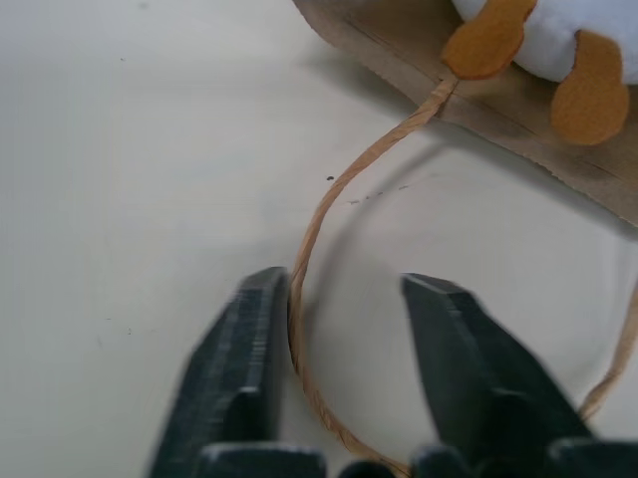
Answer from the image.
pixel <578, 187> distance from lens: 12.9 cm
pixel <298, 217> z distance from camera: 11.5 cm
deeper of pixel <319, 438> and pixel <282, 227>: Pixel <282, 227>
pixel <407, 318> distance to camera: 10.4 cm
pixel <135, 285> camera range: 10.2 cm
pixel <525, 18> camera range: 11.0 cm
